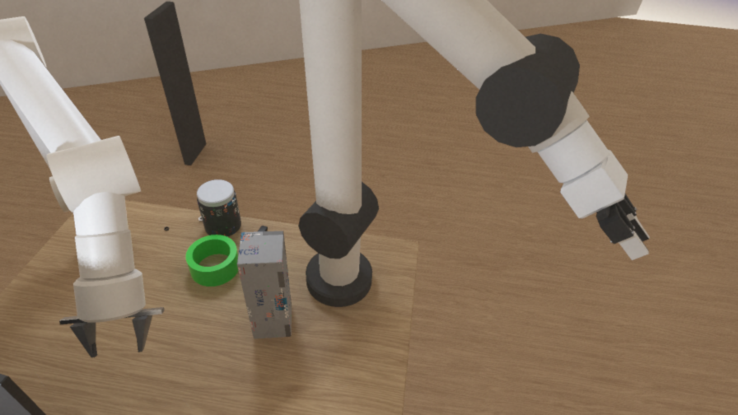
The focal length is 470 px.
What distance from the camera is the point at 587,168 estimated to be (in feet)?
1.862

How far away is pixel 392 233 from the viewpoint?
231.5 cm

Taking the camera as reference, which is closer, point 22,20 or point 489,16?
point 489,16

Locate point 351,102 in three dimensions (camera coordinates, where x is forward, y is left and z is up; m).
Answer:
(0.665, 0.025, 0.150)

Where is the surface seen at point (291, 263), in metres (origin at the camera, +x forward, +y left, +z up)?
(1.011, 0.167, -0.123)

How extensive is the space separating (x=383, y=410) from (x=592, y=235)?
76.88 inches

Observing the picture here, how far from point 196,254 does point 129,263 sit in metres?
0.424

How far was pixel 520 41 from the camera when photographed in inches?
21.75

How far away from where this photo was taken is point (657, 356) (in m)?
1.880

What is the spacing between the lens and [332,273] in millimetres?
907

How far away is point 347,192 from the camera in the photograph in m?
0.769

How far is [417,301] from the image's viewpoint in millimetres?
2020

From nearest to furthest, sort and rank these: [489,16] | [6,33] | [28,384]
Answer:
[489,16] → [6,33] → [28,384]

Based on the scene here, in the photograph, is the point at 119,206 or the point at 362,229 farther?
the point at 362,229

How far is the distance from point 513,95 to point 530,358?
1559 millimetres

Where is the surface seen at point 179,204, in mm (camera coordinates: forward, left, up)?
(2392, 975, 15)

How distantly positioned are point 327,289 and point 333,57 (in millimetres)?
478

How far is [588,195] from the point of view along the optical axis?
22.45 inches

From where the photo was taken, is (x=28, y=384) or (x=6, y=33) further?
(x=28, y=384)

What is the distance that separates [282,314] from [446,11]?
1.852 feet

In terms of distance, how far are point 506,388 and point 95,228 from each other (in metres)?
1.611

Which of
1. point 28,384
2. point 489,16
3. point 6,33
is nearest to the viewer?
point 489,16

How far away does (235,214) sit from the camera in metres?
1.034
